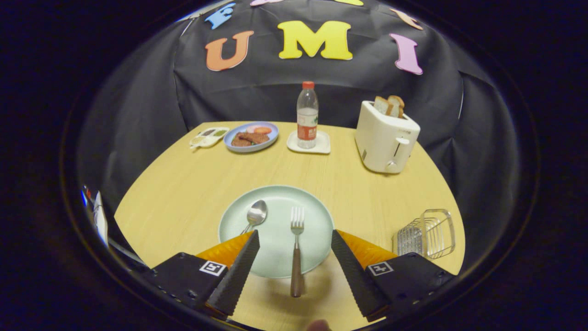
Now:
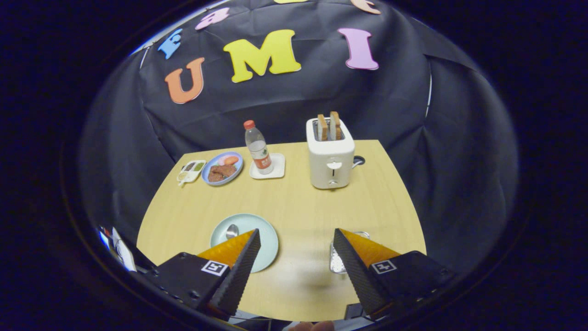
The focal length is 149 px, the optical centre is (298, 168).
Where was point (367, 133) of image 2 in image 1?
hidden
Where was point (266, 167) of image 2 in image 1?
[311, 139]
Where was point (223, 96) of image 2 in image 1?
[265, 70]
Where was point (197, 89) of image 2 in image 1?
[238, 59]
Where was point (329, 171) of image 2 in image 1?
[394, 148]
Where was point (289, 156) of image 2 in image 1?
[332, 137]
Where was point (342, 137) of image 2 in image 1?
[404, 118]
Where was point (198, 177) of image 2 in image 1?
[217, 143]
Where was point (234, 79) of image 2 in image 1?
[282, 55]
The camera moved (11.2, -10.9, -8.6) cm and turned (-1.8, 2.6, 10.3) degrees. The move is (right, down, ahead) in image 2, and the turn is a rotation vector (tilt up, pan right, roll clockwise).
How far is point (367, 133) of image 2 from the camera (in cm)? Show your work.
In image 1: hidden, so can't triangulate
Depth ≈ 74.9 cm
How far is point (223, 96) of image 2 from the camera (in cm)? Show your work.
In image 1: (265, 70)
Lens distortion: too large to triangulate
Depth ≈ 60.8 cm
